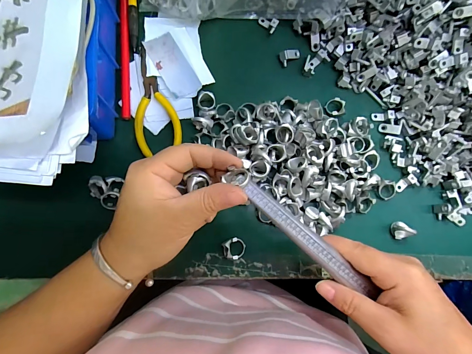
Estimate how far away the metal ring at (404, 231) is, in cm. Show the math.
Edge pixels: (389, 231), (416, 231)
True size ≈ 3.0 cm
Apparent size = 416 - 389 = 27 px
Focal length ≈ 280 px
Depth = focal length · true size / apparent size = 280 · 3.0 / 27 = 31.1 cm
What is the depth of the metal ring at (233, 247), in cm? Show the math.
Edge pixels: (222, 246), (245, 246)
True size ≈ 2.4 cm
Apparent size = 245 - 222 = 23 px
Depth = focal length · true size / apparent size = 280 · 2.4 / 23 = 29.2 cm
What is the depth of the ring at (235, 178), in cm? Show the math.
Edge pixels: (222, 174), (248, 182)
True size ≈ 2.1 cm
Apparent size = √((248 - 222)² + (182 - 174)²) = 27 px
Depth = focal length · true size / apparent size = 280 · 2.1 / 27 = 21.8 cm
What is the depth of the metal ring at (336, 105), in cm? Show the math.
Edge pixels: (324, 107), (345, 107)
True size ≈ 2.4 cm
Apparent size = 345 - 324 = 21 px
Depth = focal length · true size / apparent size = 280 · 2.4 / 21 = 32.0 cm
